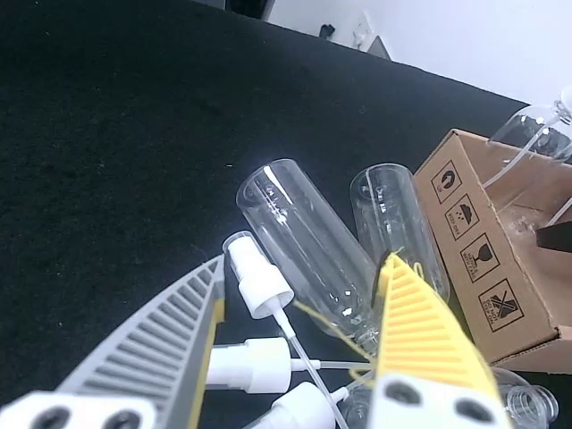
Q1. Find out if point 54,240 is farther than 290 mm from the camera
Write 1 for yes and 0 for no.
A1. 0

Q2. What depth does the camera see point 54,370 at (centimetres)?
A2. 15.7

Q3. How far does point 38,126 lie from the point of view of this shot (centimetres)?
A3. 22.3

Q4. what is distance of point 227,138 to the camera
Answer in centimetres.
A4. 27.0

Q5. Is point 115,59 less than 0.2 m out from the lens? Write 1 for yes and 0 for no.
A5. 0

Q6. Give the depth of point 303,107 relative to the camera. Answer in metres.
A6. 0.323

